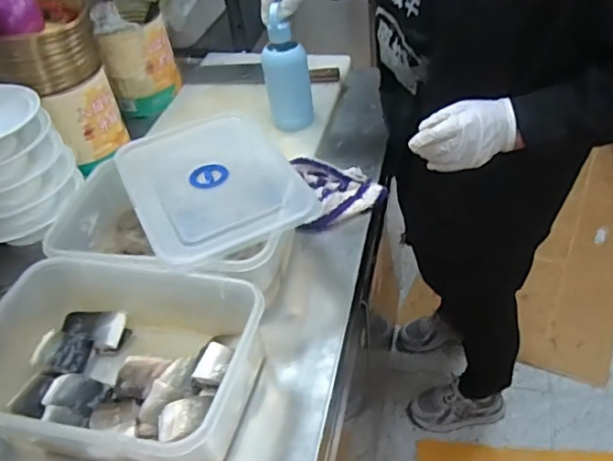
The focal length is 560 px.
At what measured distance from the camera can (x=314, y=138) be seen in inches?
39.93

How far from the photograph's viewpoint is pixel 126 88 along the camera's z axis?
111.5cm

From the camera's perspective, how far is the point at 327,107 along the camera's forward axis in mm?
1094

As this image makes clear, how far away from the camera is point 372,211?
34.13 inches

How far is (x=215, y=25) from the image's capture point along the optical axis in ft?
4.333

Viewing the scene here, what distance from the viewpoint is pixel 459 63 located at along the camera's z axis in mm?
749

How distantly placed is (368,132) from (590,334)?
1039 millimetres

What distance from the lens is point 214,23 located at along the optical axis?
1317 millimetres

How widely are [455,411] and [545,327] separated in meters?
0.410

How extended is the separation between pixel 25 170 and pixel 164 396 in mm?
446

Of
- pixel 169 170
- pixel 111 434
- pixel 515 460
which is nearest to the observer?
pixel 111 434

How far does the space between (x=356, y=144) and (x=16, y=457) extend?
0.682 m

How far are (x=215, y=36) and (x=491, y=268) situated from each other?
808 millimetres

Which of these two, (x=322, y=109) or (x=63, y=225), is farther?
(x=322, y=109)

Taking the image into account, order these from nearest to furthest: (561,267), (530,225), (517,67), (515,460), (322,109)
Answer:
(517,67) → (530,225) → (322,109) → (515,460) → (561,267)

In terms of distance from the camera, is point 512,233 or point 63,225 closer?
point 63,225

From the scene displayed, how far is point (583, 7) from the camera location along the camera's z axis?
647 mm

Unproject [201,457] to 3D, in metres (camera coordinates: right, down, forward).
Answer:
(-0.105, 0.229, 0.569)

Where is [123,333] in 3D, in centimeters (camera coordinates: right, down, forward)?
(-23.2, 13.1, 73.5)

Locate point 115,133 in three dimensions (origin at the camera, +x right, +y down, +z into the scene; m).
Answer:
(-0.325, -0.165, 1.006)

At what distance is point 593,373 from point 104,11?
145.3 cm

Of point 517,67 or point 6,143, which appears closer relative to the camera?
point 517,67

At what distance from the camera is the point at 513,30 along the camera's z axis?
695 mm
